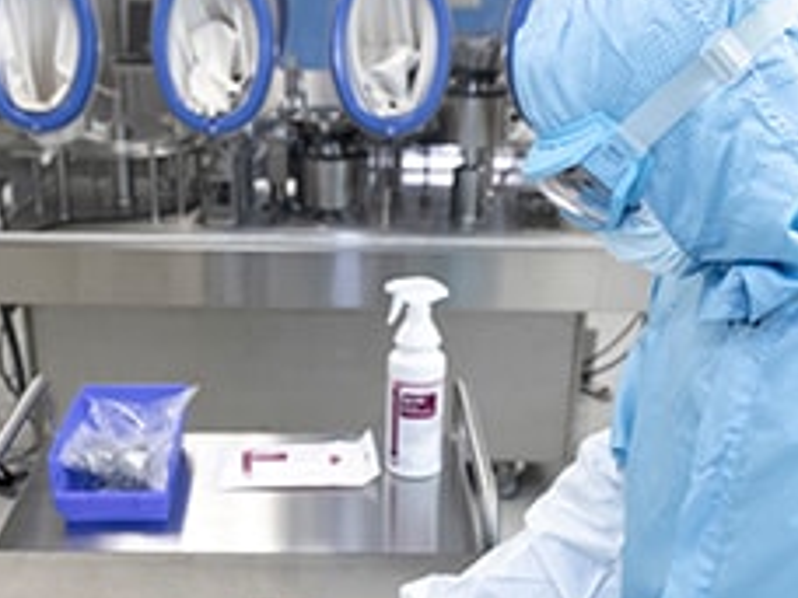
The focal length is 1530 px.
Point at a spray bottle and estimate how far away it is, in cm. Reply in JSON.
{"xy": [414, 379], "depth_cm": 202.7}
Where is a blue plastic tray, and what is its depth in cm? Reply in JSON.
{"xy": [117, 498], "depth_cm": 196.5}
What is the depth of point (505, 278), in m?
3.385
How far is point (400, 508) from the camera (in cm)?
205.0
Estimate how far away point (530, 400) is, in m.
3.777
